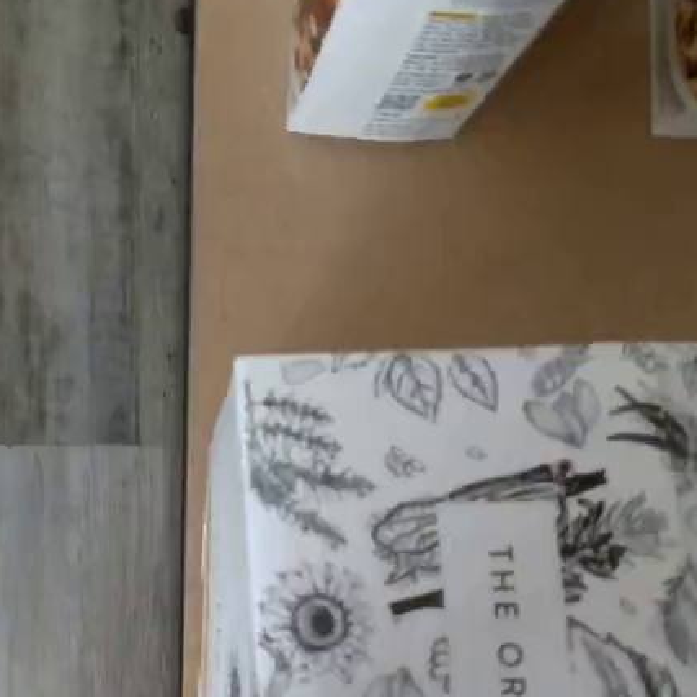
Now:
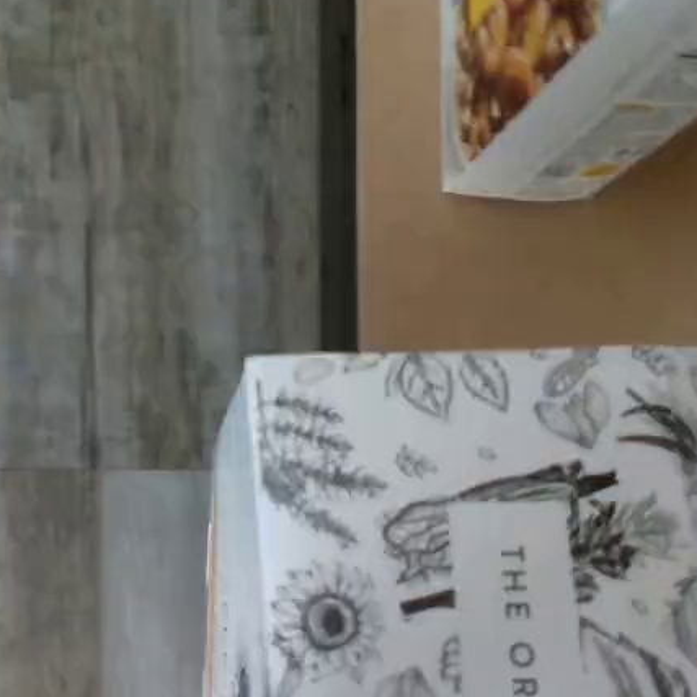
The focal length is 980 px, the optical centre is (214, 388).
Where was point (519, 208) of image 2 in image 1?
[374, 149]
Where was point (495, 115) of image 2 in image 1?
[313, 32]
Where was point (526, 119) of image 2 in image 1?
[336, 35]
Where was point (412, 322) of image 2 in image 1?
[248, 279]
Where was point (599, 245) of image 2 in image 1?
[465, 192]
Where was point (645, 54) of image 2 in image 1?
out of view
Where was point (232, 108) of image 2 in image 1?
[88, 44]
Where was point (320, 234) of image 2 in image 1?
[184, 185]
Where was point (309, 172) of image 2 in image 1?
[172, 115]
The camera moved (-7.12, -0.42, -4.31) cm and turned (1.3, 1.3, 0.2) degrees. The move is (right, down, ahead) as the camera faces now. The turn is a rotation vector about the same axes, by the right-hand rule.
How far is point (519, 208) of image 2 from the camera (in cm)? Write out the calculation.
Match in image 1: (374, 149)
Lens distortion: small
Corrected for the turn = (374, 149) rotated by (-1.3, -1.3, -0.2) degrees = (350, 173)
Shift in x = 350 - 519 = -169 px
Pixels from centre = 350 - 214 = 136 px
Depth = (focal length × move right - pixels from centre × move ahead) / shift = (980 × (-7.12) - 136 × (-4.31)) / (-169) = (-6977.6 - (-586.16)) / (-169) = -6391.44 / (-169) = 37.8 cm
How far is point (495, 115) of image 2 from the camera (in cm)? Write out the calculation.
Match in image 1: (313, 32)
Lens distortion: small
Corrected for the turn = (313, 32) rotated by (-1.3, -1.3, -0.2) degrees = (289, 57)
Shift in x = 289 - 495 = -206 px
Pixels from centre = 289 - 214 = 75 px
Depth = (focal length × move right - pixels from centre × move ahead) / shift = (980 × (-7.12) - 75 × (-4.31)) / (-206) = (-6977.6 - (-323.25)) / (-206) = -6654.35 / (-206) = 32.3 cm
